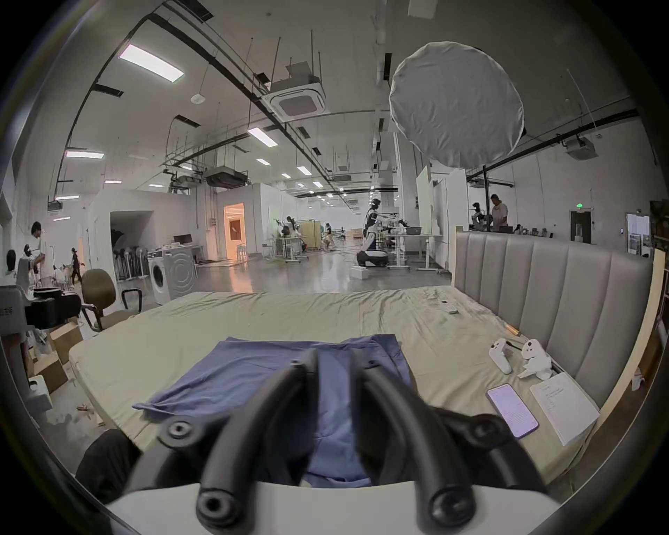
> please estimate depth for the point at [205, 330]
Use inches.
28.8 in
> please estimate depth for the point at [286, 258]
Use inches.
247.4 in
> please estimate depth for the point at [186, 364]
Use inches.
18.9 in
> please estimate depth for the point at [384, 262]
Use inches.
168.7 in
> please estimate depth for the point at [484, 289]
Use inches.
30.3 in
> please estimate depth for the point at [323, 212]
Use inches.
307.0 in
